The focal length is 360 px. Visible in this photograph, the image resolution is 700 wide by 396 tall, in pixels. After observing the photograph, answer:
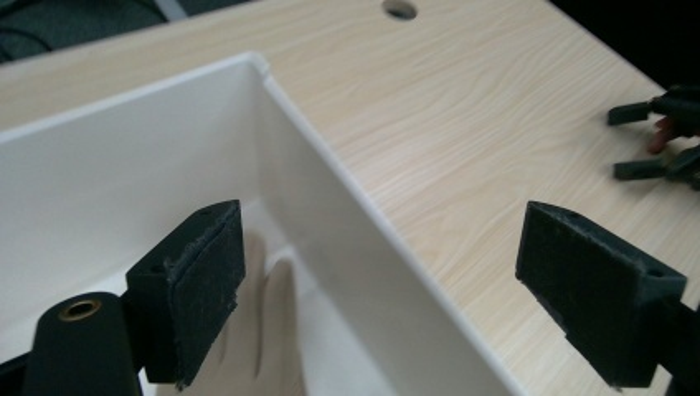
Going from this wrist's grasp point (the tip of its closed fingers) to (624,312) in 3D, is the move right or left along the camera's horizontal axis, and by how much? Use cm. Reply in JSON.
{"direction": "right", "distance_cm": 4.2}

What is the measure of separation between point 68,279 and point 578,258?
0.952 ft

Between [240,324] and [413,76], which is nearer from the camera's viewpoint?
[240,324]

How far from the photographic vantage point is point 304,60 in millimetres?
398

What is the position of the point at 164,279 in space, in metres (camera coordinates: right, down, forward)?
(-0.033, 0.014, 0.063)

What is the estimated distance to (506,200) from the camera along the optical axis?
0.355 metres

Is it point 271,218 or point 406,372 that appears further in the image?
point 271,218

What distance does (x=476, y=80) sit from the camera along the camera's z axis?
436mm

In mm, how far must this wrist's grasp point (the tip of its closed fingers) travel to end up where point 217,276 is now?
53

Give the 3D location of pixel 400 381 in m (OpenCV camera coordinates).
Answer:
(0.034, 0.125, 0.243)

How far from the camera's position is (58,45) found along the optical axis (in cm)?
120.2

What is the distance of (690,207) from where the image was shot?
39.8 centimetres

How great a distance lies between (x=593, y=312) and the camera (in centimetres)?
7.4

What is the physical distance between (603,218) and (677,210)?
103 millimetres

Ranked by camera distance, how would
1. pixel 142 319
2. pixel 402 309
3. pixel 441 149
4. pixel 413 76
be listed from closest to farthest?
pixel 142 319
pixel 402 309
pixel 441 149
pixel 413 76

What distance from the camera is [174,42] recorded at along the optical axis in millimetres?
377

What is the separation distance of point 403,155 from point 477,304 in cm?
15.4

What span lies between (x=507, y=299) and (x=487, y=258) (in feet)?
0.125

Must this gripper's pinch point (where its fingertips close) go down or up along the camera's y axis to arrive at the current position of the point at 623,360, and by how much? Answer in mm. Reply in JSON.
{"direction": "down", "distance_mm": 23}

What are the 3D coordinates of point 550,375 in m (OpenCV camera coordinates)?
(0.159, 0.141, 0.282)

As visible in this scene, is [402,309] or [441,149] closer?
[402,309]

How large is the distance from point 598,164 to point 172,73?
0.472 metres

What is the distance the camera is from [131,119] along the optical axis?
0.190 metres

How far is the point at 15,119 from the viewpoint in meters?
0.304

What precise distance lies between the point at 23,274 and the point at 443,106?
1.267ft

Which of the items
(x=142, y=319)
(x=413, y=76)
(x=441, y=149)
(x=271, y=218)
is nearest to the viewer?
(x=142, y=319)

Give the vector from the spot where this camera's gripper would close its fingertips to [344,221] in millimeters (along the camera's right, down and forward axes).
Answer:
(-13, 7, 105)
